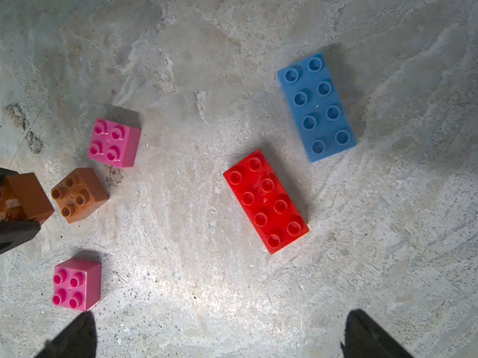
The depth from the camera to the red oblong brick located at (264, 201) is eight inches.
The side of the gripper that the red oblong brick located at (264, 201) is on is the right.
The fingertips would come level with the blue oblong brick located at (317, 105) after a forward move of five inches.
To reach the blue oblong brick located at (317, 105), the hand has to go right.
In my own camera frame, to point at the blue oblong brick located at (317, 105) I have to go up.
